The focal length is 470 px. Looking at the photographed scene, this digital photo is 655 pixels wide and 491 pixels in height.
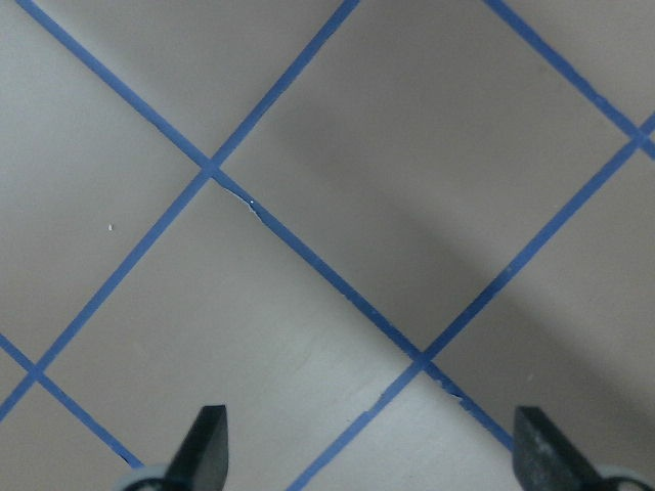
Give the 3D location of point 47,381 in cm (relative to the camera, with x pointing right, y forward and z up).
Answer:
(-25.0, 41.8, -11.8)

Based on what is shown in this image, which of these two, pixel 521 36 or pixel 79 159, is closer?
pixel 521 36

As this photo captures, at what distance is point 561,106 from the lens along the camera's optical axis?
0.37 metres

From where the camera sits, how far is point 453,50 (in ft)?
1.23

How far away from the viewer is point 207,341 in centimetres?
40.6

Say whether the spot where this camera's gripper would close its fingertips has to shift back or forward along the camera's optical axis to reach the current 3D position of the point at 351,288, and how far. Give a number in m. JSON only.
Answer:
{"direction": "forward", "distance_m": 0.234}

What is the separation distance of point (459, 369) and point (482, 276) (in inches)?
3.16

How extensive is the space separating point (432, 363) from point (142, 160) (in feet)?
0.97

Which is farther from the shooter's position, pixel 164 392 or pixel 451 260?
pixel 164 392

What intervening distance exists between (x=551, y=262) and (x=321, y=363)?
20.5cm

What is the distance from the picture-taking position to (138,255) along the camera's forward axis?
15.87 inches

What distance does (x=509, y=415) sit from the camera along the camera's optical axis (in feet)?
1.30

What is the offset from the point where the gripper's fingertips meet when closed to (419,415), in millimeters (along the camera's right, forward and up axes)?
(62, 240, -85)

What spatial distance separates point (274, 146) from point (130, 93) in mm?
128

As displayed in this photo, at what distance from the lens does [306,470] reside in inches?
16.17

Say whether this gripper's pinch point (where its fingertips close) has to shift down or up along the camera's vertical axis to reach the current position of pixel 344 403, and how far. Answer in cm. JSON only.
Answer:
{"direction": "down", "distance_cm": 7.5}

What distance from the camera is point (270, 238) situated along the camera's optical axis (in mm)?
395

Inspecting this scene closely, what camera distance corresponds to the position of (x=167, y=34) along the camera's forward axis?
38.6 centimetres

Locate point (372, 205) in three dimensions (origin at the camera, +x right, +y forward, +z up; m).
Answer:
(0.034, 0.388, 0.035)

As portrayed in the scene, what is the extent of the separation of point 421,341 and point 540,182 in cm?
16.0

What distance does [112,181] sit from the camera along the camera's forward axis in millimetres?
399

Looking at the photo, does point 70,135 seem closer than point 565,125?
No

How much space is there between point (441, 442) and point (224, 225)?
0.848 ft

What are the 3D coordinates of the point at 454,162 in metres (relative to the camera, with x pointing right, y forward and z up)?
(0.100, 0.381, 0.068)

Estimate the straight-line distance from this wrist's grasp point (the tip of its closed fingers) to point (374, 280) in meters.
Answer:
0.24
